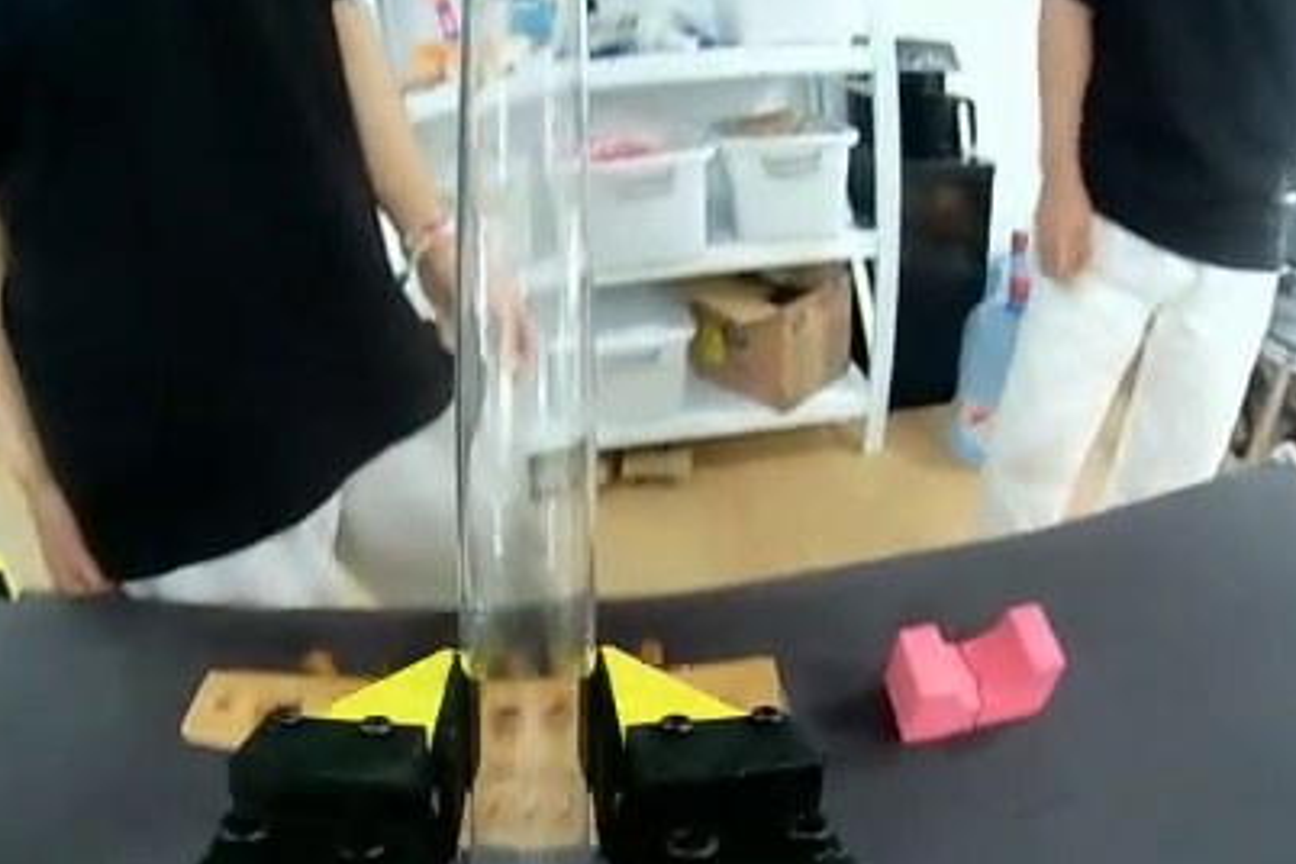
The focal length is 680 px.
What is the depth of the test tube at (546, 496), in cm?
10.1
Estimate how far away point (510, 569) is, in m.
0.099
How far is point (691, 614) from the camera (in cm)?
36.8
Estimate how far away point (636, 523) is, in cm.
159.2
